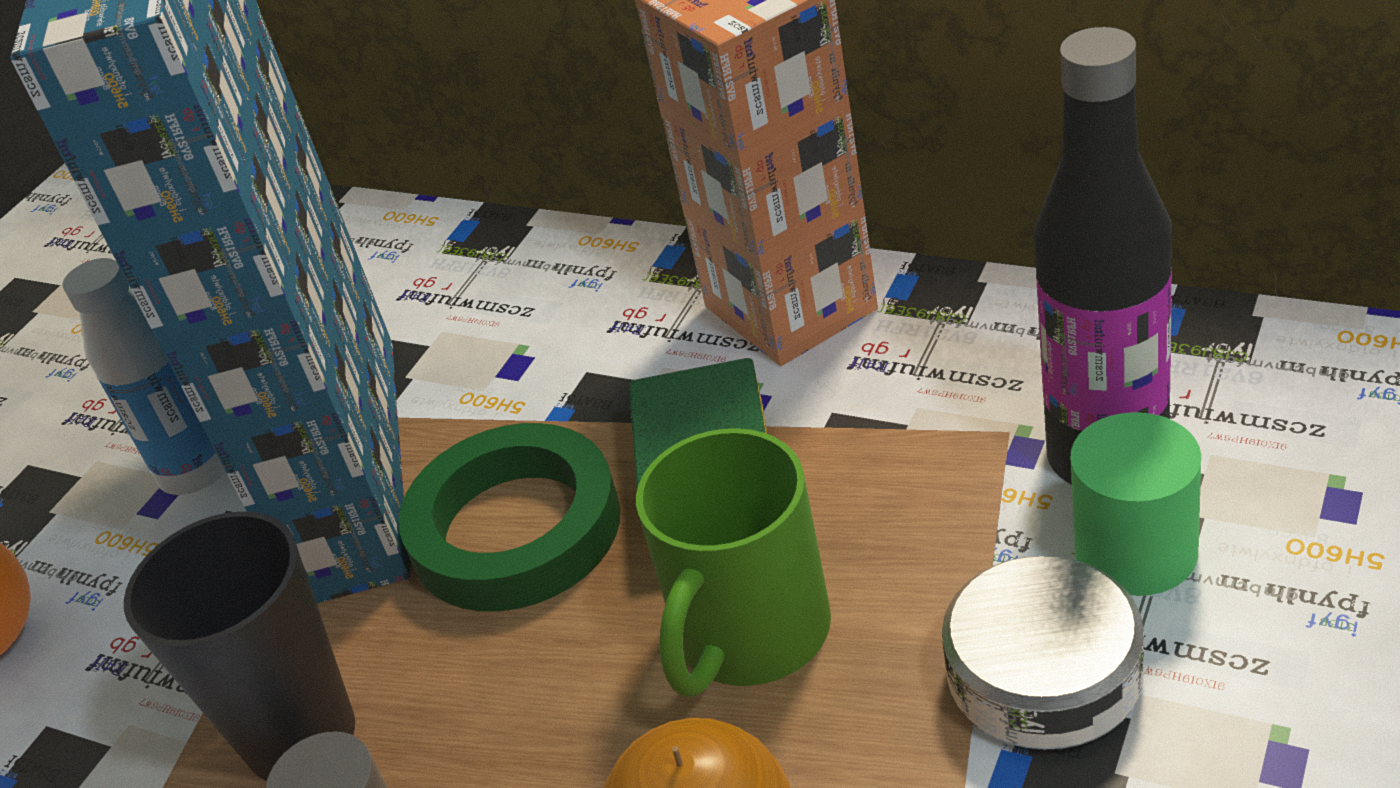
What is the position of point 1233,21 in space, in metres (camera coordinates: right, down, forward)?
(0.311, -0.217, 0.952)

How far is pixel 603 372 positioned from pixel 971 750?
0.34 meters

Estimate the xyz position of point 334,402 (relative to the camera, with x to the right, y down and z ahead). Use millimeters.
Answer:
(-171, 4, 763)

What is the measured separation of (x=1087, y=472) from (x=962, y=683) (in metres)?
0.11

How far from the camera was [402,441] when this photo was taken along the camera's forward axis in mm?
920

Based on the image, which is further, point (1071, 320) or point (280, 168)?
point (280, 168)

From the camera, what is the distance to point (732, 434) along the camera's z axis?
0.74 m

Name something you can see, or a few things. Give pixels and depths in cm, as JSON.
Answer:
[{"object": "mug", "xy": [740, 584], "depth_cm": 70.1}, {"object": "cup", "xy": [255, 660], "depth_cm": 68.8}]

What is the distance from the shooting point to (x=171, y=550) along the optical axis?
72.2 cm

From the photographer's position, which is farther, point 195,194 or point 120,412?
point 120,412

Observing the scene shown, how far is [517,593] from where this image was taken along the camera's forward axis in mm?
801

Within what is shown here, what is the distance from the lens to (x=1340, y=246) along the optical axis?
102.4 centimetres

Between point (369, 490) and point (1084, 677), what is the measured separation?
1.145 feet

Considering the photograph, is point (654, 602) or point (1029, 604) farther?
point (654, 602)

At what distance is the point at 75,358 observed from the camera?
3.418ft

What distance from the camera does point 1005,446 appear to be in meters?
0.83

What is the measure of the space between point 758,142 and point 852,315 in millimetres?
143

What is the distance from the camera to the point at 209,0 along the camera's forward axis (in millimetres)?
724
